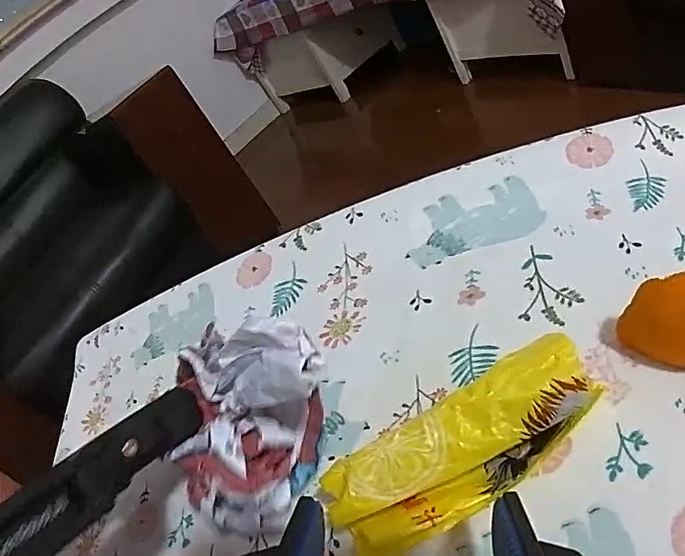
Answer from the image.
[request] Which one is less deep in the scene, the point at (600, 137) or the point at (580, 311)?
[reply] The point at (580, 311).
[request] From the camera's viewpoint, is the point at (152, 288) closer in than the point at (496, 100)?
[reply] Yes.
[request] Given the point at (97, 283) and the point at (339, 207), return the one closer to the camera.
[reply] The point at (97, 283).
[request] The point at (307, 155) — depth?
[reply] 167.9 centimetres.
